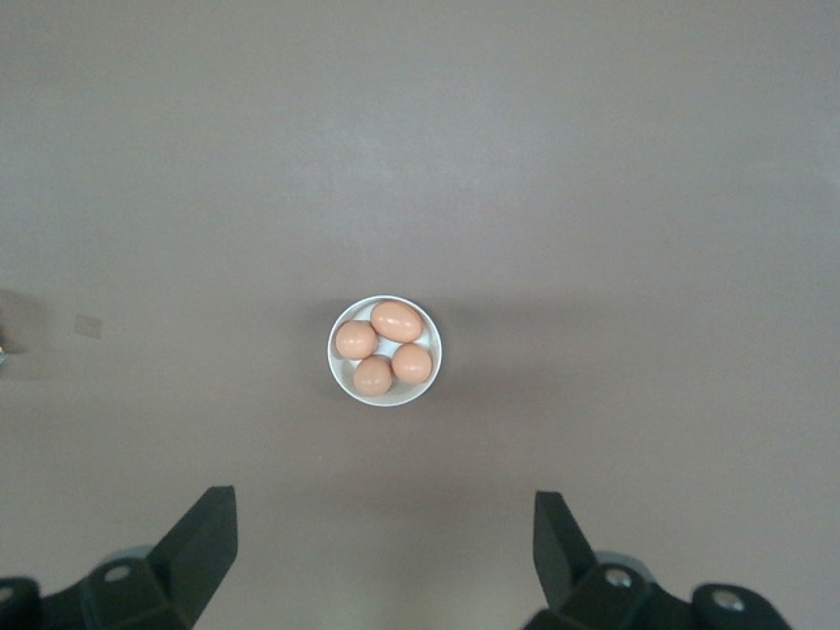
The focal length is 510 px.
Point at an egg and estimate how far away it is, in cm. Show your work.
Position in the image: (395, 320)
Opposite edges: (373, 309), (421, 333)
Apparent span = √((421 − 373)² + (333 − 309)²) = 54 px
Actual span ≈ 5.7 cm
Distance from the camera = focal length × actual span / apparent span = 510 × 5.7 / 54 = 53.8 cm
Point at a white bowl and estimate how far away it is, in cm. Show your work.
Position in the image: (400, 393)
Opposite edges: (328, 351), (441, 351)
Apparent span = 441 − 328 = 113 px
Actual span ≈ 12.1 cm
Distance from the camera = focal length × actual span / apparent span = 510 × 12.1 / 113 = 54.6 cm
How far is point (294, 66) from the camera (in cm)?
52.6
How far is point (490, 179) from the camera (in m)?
0.547
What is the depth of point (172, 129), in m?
0.536
